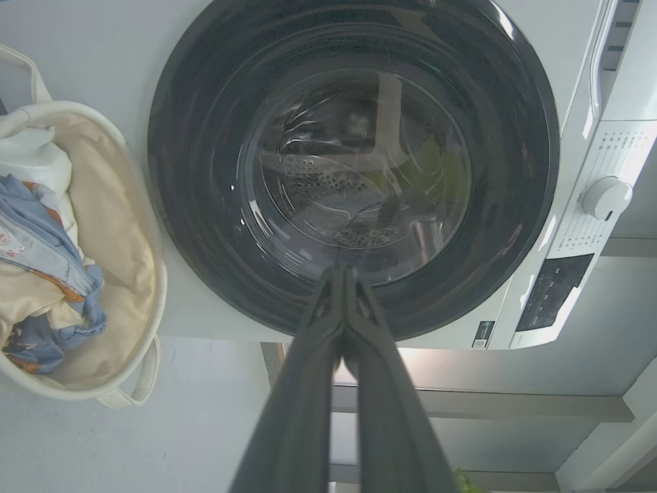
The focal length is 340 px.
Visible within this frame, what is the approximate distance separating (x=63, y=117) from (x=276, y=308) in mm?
339

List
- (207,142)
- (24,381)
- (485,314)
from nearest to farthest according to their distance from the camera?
(24,381), (207,142), (485,314)

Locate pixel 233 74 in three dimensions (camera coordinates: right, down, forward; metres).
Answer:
(-0.098, -0.174, 0.344)

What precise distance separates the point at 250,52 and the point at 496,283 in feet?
1.296

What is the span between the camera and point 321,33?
0.322 meters

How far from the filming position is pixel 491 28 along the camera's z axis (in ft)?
0.929

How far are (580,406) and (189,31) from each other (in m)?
2.636

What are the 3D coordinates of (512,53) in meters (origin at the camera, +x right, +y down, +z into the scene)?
(0.166, -0.174, 0.290)

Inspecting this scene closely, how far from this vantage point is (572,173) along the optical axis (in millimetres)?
382

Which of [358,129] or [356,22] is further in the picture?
[358,129]

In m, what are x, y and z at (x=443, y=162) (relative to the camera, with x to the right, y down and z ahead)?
(0.141, -0.104, 0.414)

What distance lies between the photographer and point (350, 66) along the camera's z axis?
35.4 centimetres

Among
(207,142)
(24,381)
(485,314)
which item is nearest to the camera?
(24,381)

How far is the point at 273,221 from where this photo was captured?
0.499 metres

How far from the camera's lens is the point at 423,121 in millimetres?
392

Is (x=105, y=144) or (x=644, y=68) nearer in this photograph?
(x=644, y=68)

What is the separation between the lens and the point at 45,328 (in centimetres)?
32.3

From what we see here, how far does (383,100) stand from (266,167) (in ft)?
0.565

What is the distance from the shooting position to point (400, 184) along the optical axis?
449 mm

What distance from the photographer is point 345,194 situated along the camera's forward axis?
47.4cm

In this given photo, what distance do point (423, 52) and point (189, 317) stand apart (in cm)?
55.1

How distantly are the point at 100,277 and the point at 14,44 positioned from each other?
0.276 meters

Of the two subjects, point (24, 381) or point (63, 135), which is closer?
point (24, 381)
